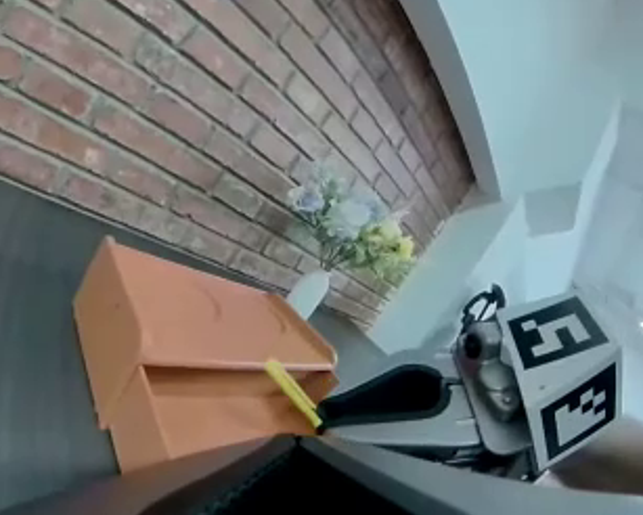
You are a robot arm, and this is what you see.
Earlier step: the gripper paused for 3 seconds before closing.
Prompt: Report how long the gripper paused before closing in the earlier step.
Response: The gripper paused for 3 seconds before closing.

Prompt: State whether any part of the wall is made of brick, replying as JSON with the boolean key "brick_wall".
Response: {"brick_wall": true}

Prompt: Which is more close to camera, the point at pixel x=292, y=396 or pixel x=210, y=143? Use a full sentence.
Response: The point at pixel x=292, y=396 and pixel x=210, y=143 differ in depth, and the closer of them is the point at pixel x=292, y=396.

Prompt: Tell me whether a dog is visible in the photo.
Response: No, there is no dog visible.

Prompt: How far is the box at pixel x=176, y=379 from me, looking through this camera? [cm] Use a full sentence.
Response: From the lens, the box at pixel x=176, y=379 is about 21.7 centimetres away.

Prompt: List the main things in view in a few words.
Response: Brick wall, flowers, vase, orange box, yellow stick-like object, gripper

